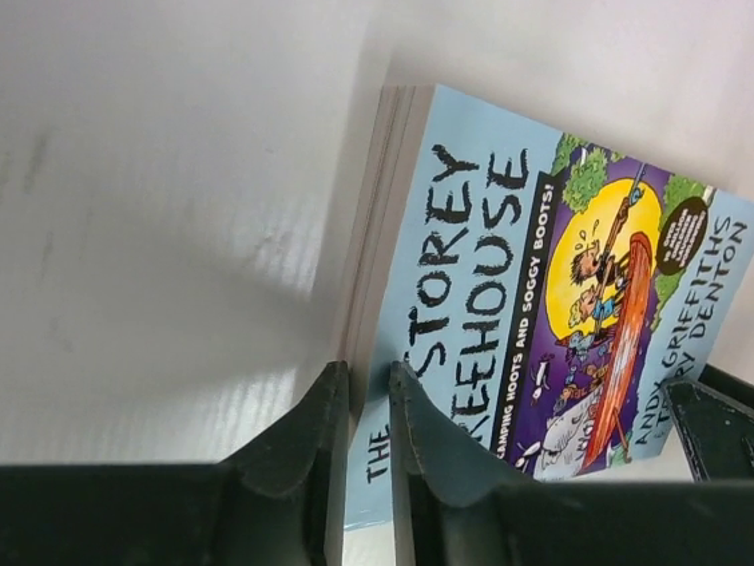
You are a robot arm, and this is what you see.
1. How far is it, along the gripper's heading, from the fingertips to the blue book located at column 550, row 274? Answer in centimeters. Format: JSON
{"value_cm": 3.9}
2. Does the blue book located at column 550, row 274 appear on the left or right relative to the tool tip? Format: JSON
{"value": "right"}
